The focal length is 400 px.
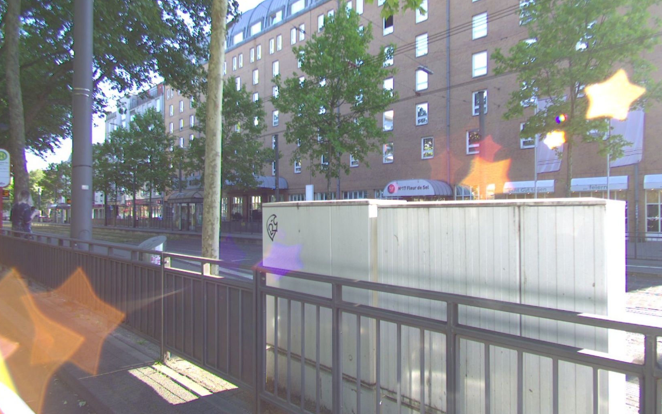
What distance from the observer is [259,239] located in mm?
3002

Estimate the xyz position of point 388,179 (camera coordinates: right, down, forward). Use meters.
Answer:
(4.94, -2.27, 34.83)

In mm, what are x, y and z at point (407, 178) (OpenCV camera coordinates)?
(6367, -2306, 33422)

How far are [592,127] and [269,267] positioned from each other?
33.2 feet

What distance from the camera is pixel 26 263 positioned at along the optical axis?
7496mm

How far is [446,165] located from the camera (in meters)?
31.0

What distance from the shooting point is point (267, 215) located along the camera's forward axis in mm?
3067

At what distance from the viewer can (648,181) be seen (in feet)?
73.2

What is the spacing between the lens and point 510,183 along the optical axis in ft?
90.4

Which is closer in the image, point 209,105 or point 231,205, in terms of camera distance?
point 209,105

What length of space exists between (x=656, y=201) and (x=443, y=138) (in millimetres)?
13826

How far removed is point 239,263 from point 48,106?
13995 millimetres

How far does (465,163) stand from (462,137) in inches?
76.7

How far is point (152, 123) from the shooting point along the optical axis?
132ft

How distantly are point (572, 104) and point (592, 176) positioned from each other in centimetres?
1335

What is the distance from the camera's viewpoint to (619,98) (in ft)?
43.8

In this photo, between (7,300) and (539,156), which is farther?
(539,156)

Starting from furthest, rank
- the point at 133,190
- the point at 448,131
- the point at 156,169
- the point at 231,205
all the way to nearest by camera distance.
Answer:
the point at 231,205
the point at 133,190
the point at 156,169
the point at 448,131

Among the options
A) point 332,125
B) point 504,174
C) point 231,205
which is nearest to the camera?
point 332,125

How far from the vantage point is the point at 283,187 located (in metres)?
43.8

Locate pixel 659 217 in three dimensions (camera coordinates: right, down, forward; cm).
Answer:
(2216, 68, 2702)

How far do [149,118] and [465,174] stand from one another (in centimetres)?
2983

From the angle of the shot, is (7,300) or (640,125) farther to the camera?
(640,125)
